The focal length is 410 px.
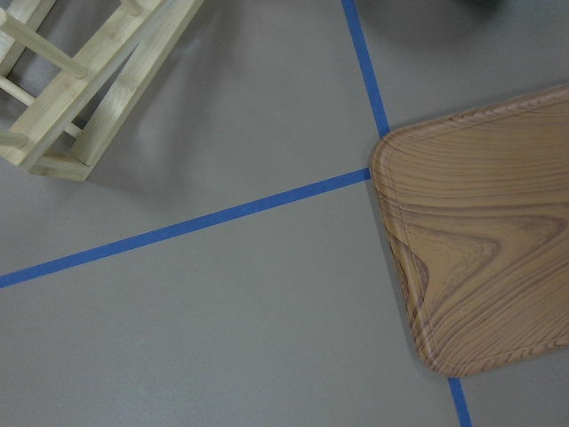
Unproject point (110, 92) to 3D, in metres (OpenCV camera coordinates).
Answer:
(-0.140, -0.099, 0.331)

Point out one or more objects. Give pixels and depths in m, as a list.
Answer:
- bamboo rack (79,79): 0.264 m
- wooden board (480,250): 0.345 m

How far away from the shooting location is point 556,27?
0.349 m

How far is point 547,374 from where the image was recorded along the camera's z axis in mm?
360

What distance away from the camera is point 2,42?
1.076 feet

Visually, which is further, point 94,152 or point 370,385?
point 370,385

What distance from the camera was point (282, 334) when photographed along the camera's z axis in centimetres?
35.6

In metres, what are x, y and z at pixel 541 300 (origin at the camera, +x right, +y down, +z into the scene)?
(0.216, 0.071, 0.347)

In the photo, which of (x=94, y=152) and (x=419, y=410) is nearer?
(x=94, y=152)

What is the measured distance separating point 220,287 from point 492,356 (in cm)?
23.7

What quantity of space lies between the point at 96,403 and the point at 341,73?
352 mm

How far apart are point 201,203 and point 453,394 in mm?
274

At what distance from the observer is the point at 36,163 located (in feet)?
0.876

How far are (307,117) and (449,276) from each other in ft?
0.585

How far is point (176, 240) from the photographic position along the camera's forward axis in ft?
1.158

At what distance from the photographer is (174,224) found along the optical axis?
352 millimetres

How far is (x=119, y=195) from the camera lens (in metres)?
0.351
